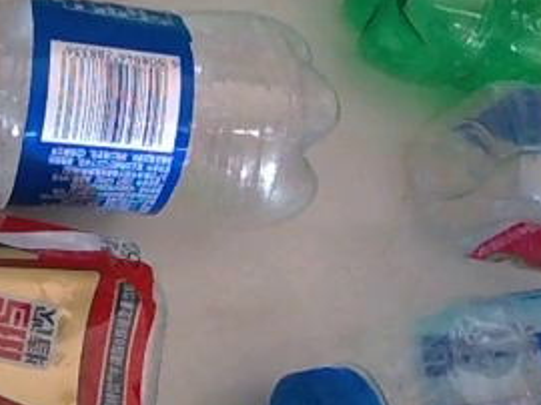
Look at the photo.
Prompt: If the blue label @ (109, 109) stays put, which way does the green bottle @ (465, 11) go to reach it, right or left?
Response: left

Prompt: Does the blue label exceed the width that fits between gripper fingers opened to 6 cm?
Response: no

Prompt: The green bottle doesn't move. Which direction in the frame, up or down, does the blue label have to travel to reach it?
Response: up

